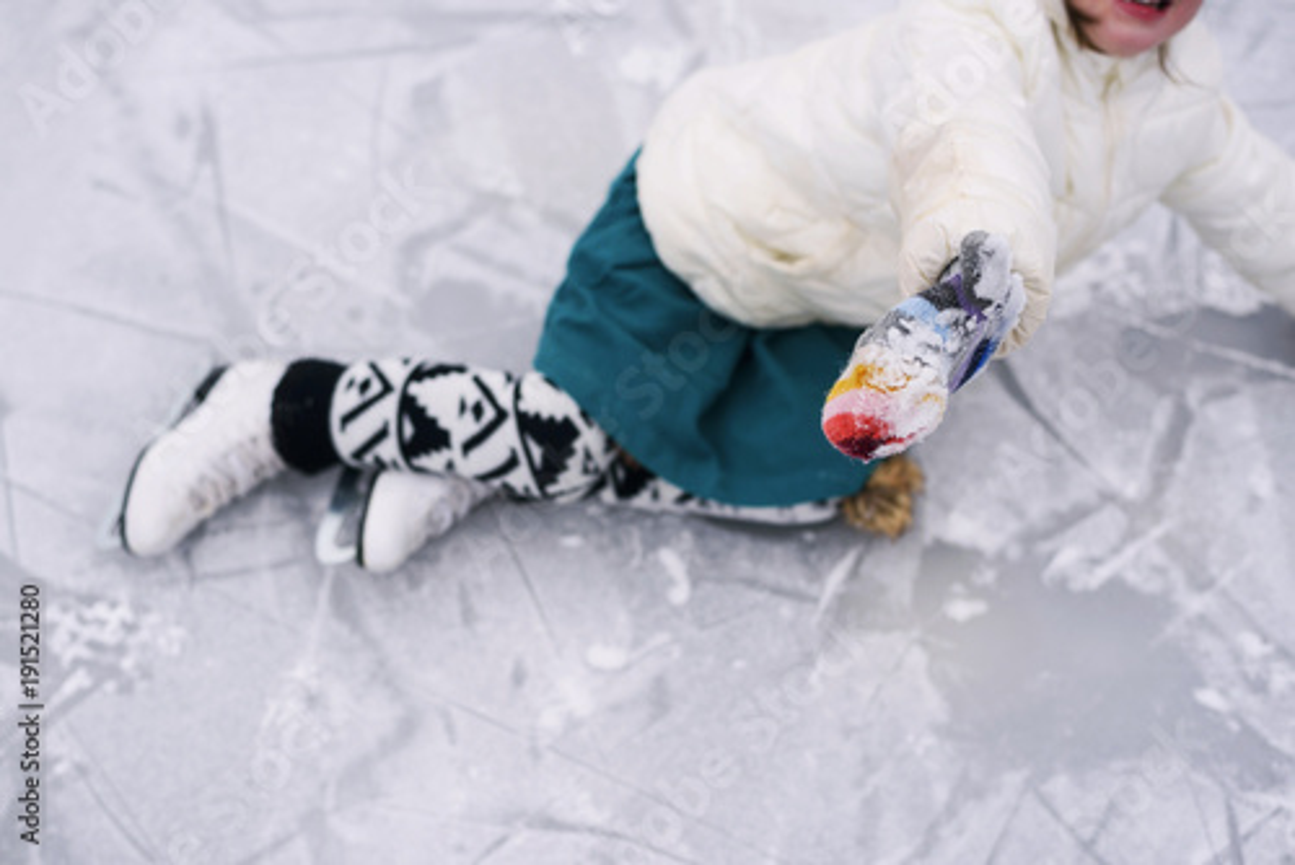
Which is nearest the camera out of the colorful mitten at [925, 353] and the patterned knee sock at [467, 428]? Answer in a sentence. -> Pretty sure it's the colorful mitten.
does the teal skirt exceed 1m in distance from the camera -> Yes
What's the z-distance of the white ice skate at [200, 459] from the camera, in metres? Answer in a sentence. -> That's 1.41m.
how far between the teal skirt at [692, 374] and the point at [568, 387]
Use metres. Tell me briefly. -> Around 0.10m.
What's the camera's distance to the point at [503, 68], in metres? Answer in a sentence. -> The camera is 1.73m from the point at [503, 68].
0.8m: is the point at [218, 731] farther than that from the camera? -> Yes
how far is the white ice skate at [200, 459] from the patterned knee sock at [467, 428] in real life
Use metres. Answer in a sentence. -> It comes to 0.23m.
how far is the point at [503, 68] from the colorful mitten at [925, 353] in real life
Use metres. Answer in a sentence. -> It comes to 0.83m.
